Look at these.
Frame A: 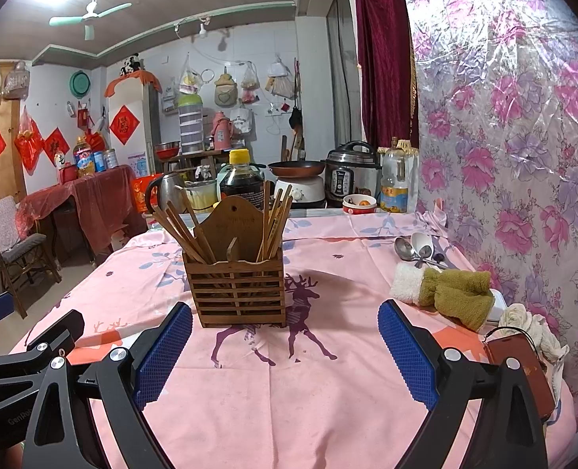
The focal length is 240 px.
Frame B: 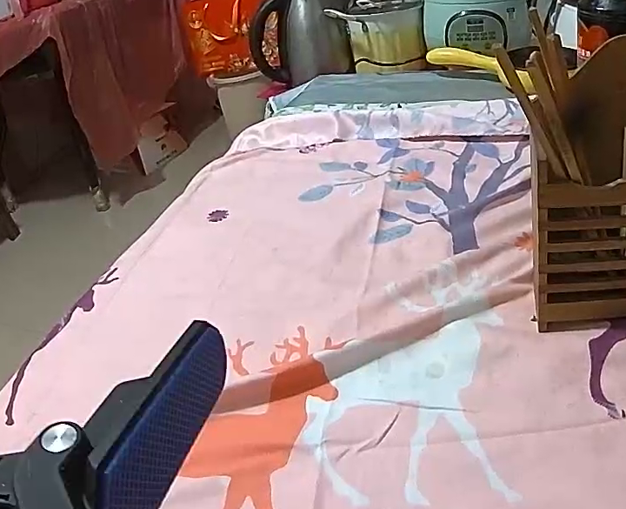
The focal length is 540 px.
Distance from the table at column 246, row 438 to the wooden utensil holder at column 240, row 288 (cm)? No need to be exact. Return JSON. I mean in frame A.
{"answer_cm": 21}
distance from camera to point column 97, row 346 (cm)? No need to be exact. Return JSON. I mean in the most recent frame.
{"answer_cm": 45}
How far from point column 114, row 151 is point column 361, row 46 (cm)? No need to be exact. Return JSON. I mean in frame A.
{"answer_cm": 212}
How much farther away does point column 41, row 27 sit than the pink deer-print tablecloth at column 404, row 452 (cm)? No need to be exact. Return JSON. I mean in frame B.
{"answer_cm": 110}
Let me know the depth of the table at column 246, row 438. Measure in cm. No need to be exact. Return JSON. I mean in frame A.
{"answer_cm": 19}
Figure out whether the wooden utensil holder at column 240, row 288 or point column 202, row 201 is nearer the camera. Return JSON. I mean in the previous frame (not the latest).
{"answer": "wooden utensil holder at column 240, row 288"}
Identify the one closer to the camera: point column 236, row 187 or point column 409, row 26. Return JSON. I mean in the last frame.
{"answer": "point column 236, row 187"}
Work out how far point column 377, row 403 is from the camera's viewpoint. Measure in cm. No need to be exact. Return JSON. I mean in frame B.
{"answer_cm": 35}
